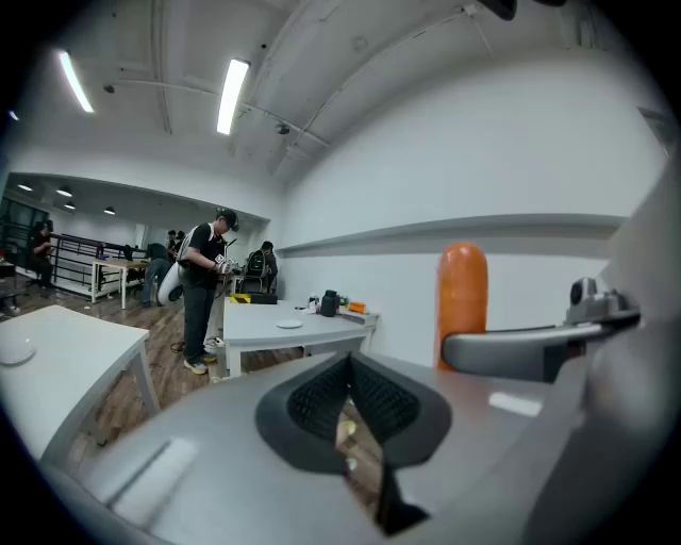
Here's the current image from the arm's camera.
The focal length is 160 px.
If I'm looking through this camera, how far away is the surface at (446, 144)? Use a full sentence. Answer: Measured from the camera, the surface at (446, 144) is 2.6 ft away.
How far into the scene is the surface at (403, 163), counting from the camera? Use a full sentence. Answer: The depth of the surface at (403, 163) is 3.4 ft.
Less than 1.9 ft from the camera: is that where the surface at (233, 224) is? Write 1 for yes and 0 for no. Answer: 0
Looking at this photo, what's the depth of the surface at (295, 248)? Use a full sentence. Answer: The surface at (295, 248) is at a depth of 8.0 ft.
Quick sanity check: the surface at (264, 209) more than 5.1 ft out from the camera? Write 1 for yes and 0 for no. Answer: 1
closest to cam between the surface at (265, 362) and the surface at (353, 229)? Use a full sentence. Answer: Between the surface at (265, 362) and the surface at (353, 229), the one closer to the camera is the surface at (353, 229).
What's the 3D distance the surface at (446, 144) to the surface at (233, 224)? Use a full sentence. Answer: Going straight from the surface at (446, 144) to the surface at (233, 224) covers 6.2 ft.
